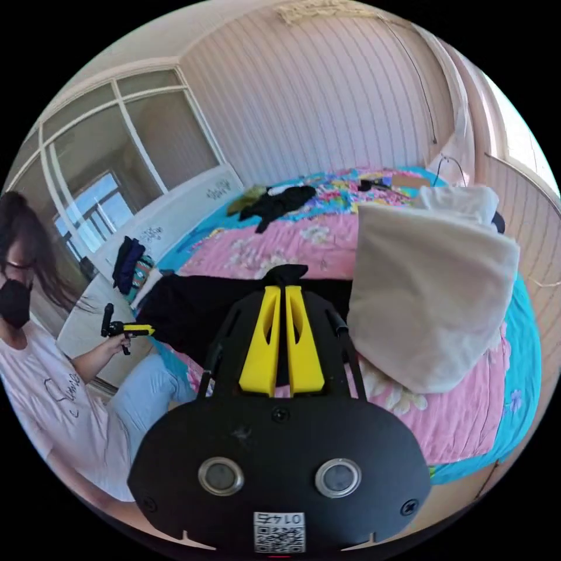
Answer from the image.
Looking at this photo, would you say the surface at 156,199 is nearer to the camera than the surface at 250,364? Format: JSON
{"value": false}
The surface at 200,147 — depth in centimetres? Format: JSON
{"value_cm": 170.9}
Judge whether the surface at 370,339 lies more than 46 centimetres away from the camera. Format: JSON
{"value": false}
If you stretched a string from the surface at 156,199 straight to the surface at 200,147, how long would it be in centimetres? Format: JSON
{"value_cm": 115.8}
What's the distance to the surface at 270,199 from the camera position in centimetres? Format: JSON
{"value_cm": 131.7}
